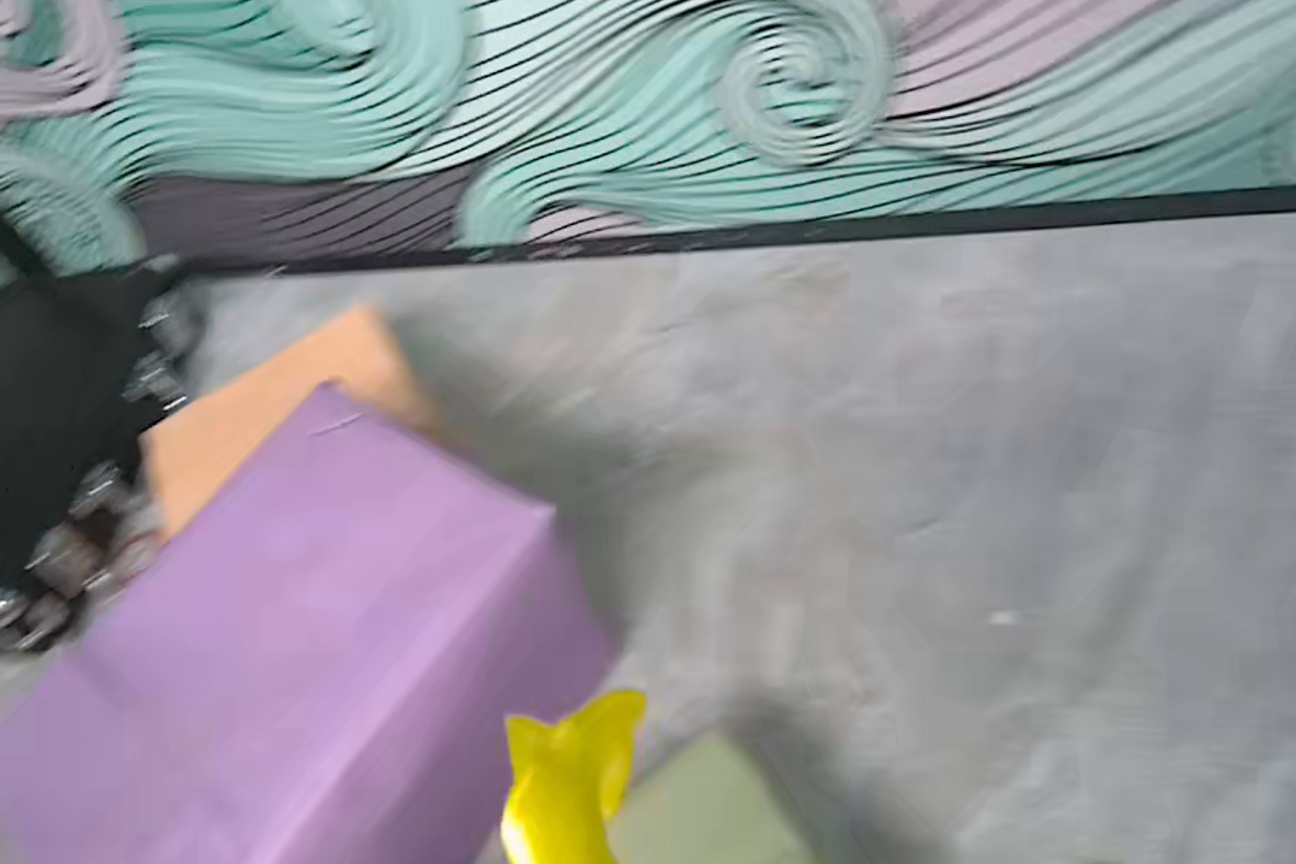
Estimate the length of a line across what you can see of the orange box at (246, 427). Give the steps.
Physical size ≈ 17.2 cm
Edge pixels: (145, 466), (407, 366)
Size in the image = √((407 - 145)² + (466 - 366)²) = 280 px
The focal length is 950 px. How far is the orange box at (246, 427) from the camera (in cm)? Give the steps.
Depth = focal length · physical size / size in the image = 950 · 17.2 / 280 = 58.4 cm
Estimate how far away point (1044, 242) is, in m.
0.597
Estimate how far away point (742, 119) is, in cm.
63.5
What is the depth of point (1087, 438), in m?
0.512
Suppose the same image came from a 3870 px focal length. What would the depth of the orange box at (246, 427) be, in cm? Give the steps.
Depth = focal length · physical size / size in the image = 3870 · 17.2 / 280 = 237.7 cm
